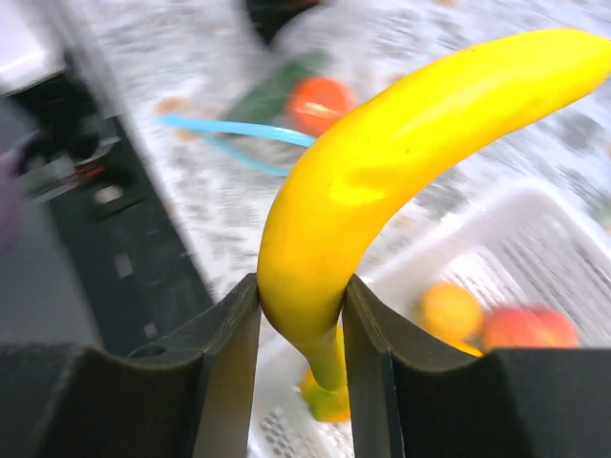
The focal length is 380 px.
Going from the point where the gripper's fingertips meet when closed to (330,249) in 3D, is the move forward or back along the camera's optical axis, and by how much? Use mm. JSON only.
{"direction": "back", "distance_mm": 34}

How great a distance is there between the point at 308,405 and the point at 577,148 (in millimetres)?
442

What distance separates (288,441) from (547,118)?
1.590 ft

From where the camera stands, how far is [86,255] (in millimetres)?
427

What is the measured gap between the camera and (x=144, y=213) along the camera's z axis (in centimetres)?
44.0

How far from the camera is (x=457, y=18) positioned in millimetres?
512

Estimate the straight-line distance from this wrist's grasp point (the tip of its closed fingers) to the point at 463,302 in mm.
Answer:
255

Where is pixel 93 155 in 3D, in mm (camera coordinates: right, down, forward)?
(-252, -93, 441)

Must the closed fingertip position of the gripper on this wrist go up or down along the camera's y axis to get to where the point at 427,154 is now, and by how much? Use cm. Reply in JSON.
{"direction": "up", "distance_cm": 4.1}

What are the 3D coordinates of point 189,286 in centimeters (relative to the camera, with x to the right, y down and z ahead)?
(-12.9, 5.9, 41.6)

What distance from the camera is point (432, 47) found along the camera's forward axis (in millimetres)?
500

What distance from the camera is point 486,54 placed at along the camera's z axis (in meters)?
0.103

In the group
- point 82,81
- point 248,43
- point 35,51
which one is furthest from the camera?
point 248,43

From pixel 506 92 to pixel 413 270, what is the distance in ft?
0.856

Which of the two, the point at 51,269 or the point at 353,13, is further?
the point at 353,13

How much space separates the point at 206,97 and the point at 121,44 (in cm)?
14.9

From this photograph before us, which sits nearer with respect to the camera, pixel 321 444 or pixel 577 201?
pixel 321 444

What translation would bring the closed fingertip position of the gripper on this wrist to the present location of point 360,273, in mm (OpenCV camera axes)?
(62, 26, 272)

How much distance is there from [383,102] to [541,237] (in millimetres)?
335

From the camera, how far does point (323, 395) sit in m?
0.321

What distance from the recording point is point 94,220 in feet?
1.434

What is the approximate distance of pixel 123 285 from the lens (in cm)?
41.7

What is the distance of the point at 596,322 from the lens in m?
0.355

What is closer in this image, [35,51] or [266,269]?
[266,269]

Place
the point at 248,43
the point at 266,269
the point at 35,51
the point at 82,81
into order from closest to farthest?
the point at 266,269 < the point at 35,51 < the point at 82,81 < the point at 248,43

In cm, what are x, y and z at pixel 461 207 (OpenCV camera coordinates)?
(18.4, -3.0, 44.1)

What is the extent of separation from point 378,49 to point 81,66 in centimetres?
39.7
